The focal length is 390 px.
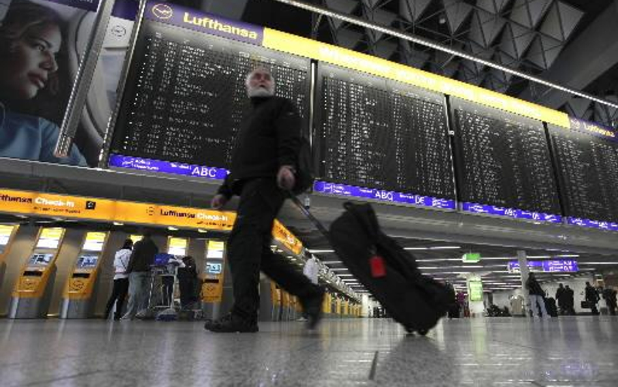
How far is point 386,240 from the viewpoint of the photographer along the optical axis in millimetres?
2008

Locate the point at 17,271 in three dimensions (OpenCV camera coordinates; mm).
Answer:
(-6455, 1720, 8680)

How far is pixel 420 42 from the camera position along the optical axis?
6.50m

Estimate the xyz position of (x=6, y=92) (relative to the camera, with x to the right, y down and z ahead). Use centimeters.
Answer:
(-368, -122, 477)

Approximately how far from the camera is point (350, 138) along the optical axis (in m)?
5.92

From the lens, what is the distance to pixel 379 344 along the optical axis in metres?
1.52

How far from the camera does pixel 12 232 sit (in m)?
8.77

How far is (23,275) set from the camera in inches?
317

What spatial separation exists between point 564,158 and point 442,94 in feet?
9.13

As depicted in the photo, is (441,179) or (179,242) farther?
(179,242)

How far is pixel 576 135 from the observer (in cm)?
799

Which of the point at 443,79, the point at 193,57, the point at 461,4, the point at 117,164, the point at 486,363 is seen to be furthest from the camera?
the point at 461,4

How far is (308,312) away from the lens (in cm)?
218

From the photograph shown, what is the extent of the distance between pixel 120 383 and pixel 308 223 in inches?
331

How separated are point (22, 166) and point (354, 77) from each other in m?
5.12

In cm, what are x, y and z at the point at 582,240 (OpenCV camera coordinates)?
(663, 114, 949)

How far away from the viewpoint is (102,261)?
30.1ft

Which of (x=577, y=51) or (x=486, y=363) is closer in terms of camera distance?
(x=486, y=363)

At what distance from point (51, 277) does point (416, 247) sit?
34.7 feet

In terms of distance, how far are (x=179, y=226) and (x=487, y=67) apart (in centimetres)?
943

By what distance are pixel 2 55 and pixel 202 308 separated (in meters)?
6.10

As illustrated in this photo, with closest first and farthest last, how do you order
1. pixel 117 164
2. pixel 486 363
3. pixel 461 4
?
pixel 486 363 → pixel 117 164 → pixel 461 4
